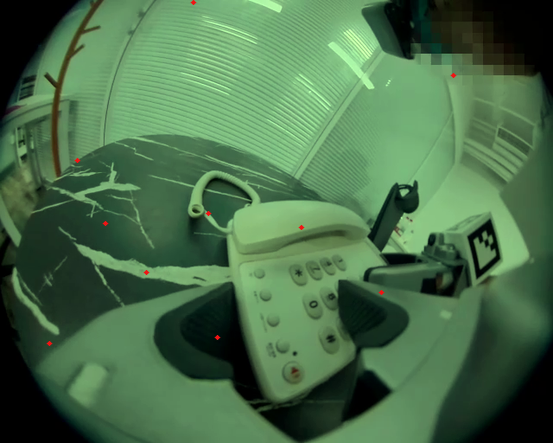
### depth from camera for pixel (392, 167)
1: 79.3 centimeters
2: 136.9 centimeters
1

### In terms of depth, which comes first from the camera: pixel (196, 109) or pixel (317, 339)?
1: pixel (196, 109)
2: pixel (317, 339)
2

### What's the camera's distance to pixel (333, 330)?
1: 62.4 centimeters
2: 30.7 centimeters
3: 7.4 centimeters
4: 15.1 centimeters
3

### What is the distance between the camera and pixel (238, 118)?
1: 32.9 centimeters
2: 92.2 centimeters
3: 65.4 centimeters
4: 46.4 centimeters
4

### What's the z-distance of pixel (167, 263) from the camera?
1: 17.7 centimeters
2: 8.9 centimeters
2

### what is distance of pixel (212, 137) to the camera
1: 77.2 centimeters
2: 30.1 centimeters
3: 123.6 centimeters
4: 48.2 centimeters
4

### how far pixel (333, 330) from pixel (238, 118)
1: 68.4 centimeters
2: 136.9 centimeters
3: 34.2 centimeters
1

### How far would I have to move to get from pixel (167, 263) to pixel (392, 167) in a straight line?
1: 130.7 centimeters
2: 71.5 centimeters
1

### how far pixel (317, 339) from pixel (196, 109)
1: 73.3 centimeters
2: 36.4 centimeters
1

